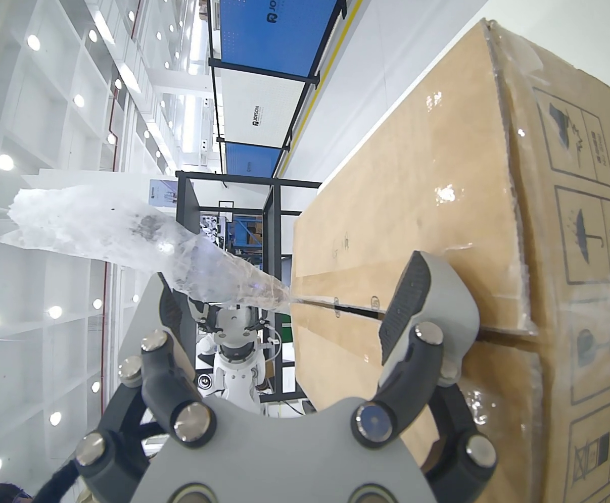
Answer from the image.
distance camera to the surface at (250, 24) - 202.1 cm.
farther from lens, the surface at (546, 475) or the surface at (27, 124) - The surface at (27, 124).
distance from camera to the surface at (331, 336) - 23.1 cm.
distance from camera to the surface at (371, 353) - 16.3 cm.
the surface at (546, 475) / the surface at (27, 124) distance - 430.4 cm.
